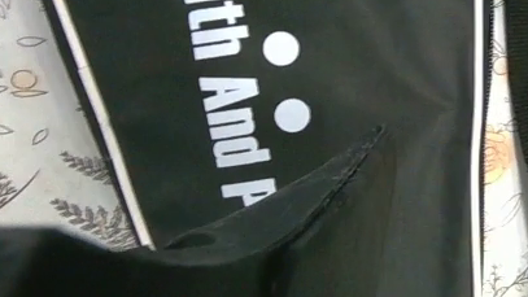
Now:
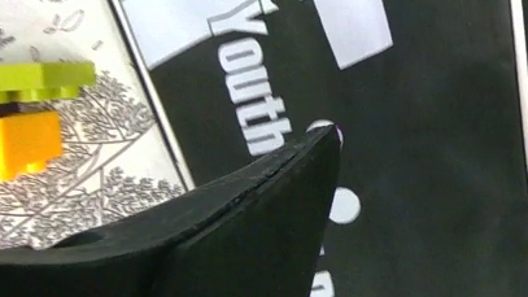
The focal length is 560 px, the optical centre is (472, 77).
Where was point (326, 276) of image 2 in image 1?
out of view
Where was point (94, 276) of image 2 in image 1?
on the gripper
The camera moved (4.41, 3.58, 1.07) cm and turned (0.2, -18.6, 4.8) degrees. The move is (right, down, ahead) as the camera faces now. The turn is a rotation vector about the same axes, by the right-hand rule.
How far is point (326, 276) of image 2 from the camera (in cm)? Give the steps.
Match in image 1: out of view, so can't triangulate
Depth by eye: about 22.9 cm
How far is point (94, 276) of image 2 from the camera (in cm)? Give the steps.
Match in image 1: it moves with the camera, so can't triangulate
Depth by eye: about 5.6 cm
